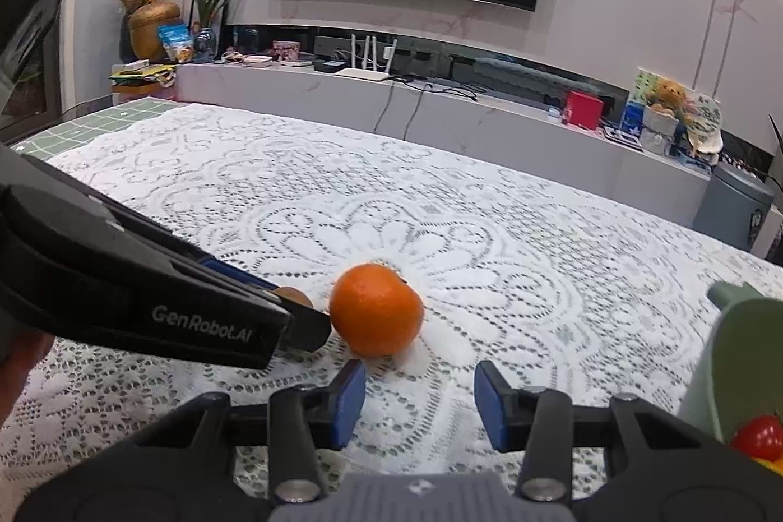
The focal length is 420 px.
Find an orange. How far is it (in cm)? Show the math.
Pixel: (376, 311)
Edge pixels: (339, 277), (407, 345)
Span in pixels = sqrt((407 - 339)**2 + (345 - 277)**2) = 96 px
Physical span ~ 4.4 cm
Distance = focal length * physical span / span in pixels = 420 * 4.4 / 96 = 19.3 cm
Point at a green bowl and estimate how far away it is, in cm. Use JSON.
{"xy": [772, 356], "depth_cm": 14.9}
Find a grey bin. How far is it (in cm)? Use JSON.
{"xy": [735, 207], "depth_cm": 107.9}
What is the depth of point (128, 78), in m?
1.56
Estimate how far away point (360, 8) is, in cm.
158.2
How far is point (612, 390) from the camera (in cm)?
20.2
